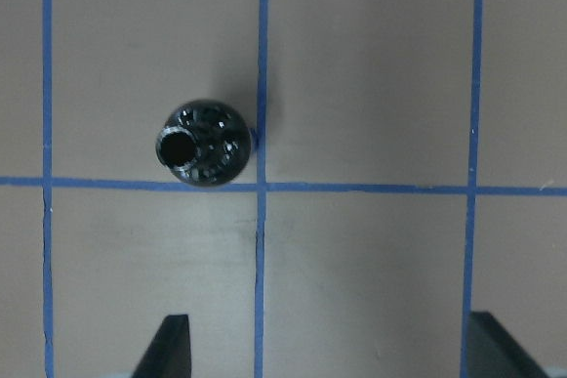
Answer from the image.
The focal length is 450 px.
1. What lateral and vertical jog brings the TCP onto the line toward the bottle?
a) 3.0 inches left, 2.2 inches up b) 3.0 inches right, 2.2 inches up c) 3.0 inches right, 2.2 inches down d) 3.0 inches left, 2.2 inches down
a
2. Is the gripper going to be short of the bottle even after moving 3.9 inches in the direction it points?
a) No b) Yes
b
